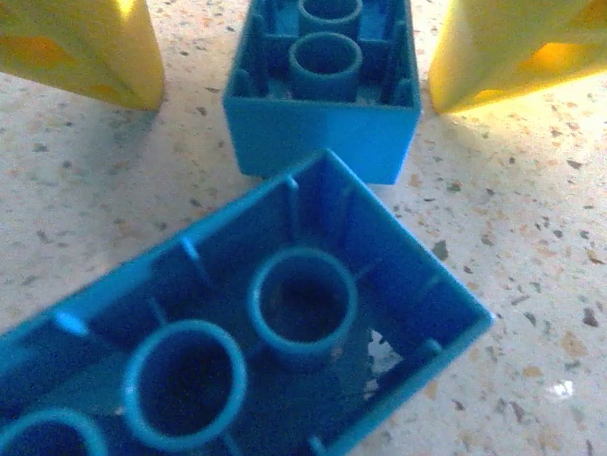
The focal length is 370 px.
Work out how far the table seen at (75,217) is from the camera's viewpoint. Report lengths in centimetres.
7.5 cm
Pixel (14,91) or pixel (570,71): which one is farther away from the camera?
pixel (14,91)
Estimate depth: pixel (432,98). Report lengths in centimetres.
9.2 cm
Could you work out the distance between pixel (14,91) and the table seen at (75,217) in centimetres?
4.6 cm
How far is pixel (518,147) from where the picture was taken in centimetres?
8.4 cm
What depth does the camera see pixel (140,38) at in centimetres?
8.0 cm
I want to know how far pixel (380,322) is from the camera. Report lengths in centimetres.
6.4 cm
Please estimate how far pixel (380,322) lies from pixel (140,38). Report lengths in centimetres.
7.8 cm
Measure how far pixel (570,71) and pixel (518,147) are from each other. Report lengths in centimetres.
1.9 cm
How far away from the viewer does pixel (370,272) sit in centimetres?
6.2 cm
